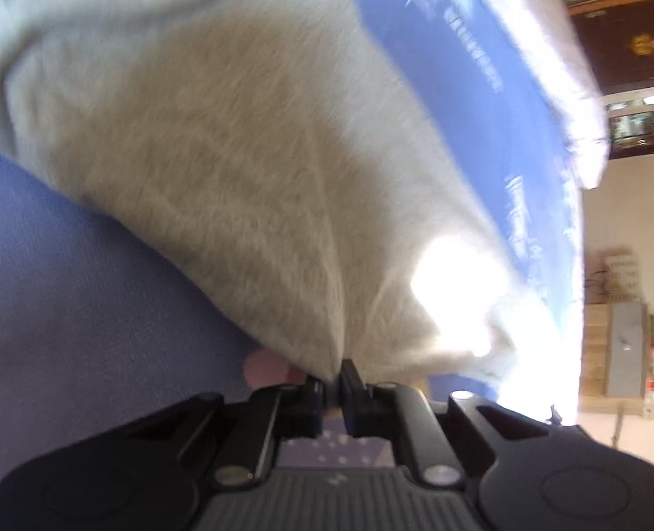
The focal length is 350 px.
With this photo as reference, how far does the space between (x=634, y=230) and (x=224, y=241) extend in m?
1.945

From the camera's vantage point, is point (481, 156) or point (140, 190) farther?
point (481, 156)

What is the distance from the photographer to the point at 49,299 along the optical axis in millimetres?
98

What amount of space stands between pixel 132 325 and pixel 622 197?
2126 millimetres

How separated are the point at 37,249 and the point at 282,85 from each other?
5.37 inches

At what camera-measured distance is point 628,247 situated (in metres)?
1.258

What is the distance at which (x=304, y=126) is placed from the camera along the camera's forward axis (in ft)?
0.567

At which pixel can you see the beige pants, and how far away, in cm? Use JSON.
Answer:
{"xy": [215, 152], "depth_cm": 14.0}

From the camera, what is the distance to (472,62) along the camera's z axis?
39.6cm

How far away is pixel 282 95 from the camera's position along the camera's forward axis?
0.541 ft

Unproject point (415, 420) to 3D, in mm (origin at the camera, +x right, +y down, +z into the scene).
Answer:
(22, 37, 78)

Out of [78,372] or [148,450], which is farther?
[78,372]

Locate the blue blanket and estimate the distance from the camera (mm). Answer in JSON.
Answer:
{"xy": [68, 318], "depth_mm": 102}

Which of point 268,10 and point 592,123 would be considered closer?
point 268,10

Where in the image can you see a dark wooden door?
(637, 43)

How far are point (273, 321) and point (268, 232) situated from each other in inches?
1.49

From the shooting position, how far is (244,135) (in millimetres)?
151

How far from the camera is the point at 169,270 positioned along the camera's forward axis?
13.3cm

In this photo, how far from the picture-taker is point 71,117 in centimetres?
10.4

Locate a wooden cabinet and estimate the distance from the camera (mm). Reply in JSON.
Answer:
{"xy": [623, 351], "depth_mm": 861}

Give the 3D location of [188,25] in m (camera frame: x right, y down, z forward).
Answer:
(-0.068, -0.119, 0.134)
